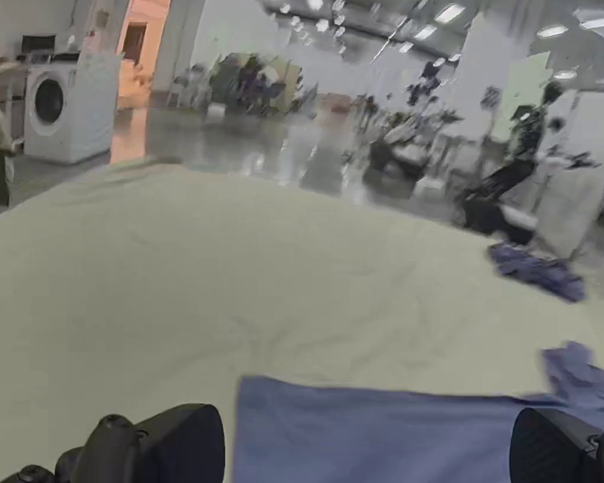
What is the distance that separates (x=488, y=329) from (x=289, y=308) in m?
0.35

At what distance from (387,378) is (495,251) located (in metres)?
0.69

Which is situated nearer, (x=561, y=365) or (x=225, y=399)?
(x=225, y=399)

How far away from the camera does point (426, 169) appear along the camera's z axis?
4.12 m

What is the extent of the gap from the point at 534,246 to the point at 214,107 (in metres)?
5.43

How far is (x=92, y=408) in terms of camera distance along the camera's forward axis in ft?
0.87

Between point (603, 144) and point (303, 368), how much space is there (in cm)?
336.3

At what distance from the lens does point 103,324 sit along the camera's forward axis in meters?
0.37

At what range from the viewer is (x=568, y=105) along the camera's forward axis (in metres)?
2.69

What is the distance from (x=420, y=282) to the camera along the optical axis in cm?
63.6

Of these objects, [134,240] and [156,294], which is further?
[134,240]

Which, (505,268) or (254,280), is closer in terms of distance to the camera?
(254,280)

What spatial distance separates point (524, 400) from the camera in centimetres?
35.5

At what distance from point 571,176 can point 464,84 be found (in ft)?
11.67

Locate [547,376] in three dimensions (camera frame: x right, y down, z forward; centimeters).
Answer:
(39.0, 22.2, 41.2)

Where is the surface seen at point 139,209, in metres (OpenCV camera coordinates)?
(-0.357, -0.072, 0.688)

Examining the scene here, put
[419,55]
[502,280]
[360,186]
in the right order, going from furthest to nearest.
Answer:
[419,55] > [360,186] > [502,280]

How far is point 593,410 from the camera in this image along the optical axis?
0.33 metres

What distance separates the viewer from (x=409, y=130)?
3894 mm

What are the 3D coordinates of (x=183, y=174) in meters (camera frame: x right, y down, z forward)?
(-0.355, -0.197, 0.952)

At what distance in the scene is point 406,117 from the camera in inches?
152.67

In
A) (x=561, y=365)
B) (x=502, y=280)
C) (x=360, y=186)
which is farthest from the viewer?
(x=360, y=186)

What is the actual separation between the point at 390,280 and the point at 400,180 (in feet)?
11.62
